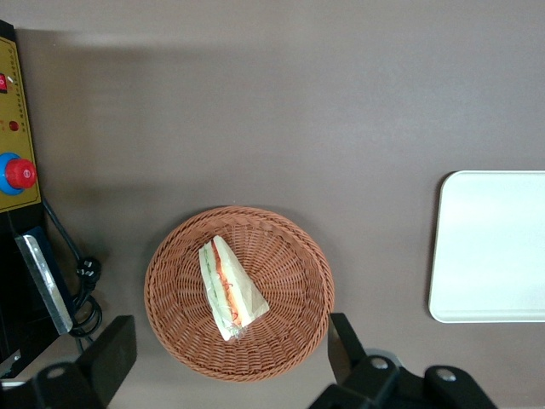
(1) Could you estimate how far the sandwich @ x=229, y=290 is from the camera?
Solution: About 18.1 inches
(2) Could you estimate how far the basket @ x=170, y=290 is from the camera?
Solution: About 21.2 inches
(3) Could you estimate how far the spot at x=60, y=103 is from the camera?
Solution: About 19.6 inches
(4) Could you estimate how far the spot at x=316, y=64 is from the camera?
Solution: About 19.4 inches
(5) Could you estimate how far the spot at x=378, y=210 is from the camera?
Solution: About 21.3 inches
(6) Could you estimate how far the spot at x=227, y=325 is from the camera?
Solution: About 17.3 inches
